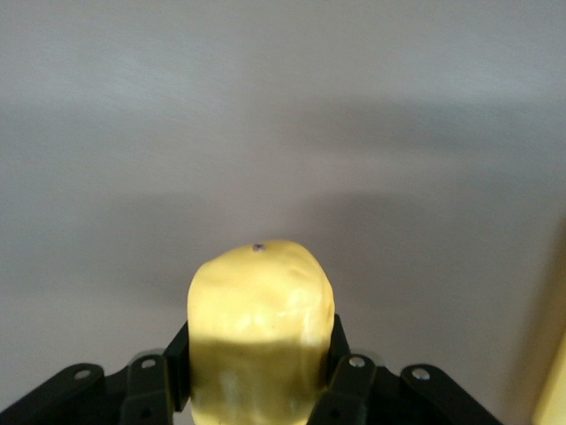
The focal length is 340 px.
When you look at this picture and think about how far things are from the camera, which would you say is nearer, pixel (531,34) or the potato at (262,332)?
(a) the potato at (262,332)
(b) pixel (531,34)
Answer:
a
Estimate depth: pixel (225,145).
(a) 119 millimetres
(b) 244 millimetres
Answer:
b
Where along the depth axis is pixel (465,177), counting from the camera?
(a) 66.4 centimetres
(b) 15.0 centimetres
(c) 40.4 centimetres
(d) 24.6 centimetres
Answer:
d
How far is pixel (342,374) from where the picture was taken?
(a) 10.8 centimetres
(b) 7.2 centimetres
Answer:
a
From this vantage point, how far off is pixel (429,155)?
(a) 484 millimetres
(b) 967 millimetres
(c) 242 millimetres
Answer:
c
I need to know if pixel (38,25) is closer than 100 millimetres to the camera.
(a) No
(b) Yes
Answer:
a
